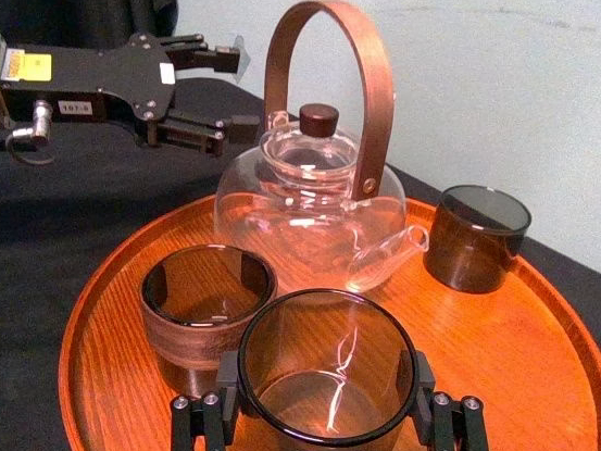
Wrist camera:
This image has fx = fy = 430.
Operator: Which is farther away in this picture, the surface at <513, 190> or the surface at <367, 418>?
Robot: the surface at <513, 190>
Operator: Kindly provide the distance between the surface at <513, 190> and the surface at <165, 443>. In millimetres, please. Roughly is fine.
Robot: 362 millimeters
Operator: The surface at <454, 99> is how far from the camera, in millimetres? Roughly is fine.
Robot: 427 millimeters
